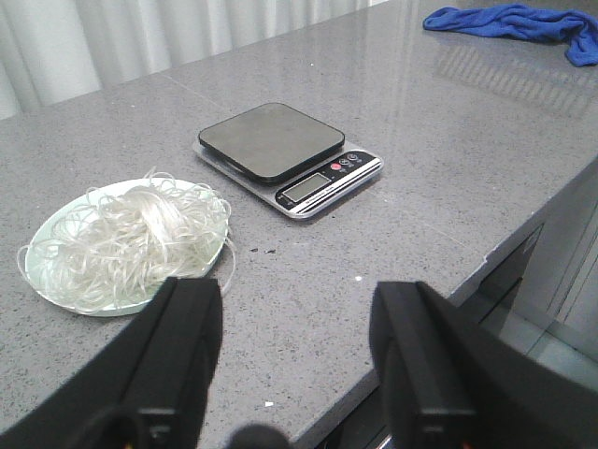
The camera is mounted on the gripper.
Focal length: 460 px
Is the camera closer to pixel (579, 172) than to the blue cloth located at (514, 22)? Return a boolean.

True

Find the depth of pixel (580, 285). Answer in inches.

Pixel (580, 285) sits about 46.5 in away.

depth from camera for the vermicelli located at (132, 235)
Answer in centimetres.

Somewhere near 37.6 cm.

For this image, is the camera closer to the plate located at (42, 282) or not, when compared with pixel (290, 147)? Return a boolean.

True

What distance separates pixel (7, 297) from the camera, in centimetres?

The depth is 40.7 cm.

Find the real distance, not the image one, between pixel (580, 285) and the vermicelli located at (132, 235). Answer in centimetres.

~118.7 cm

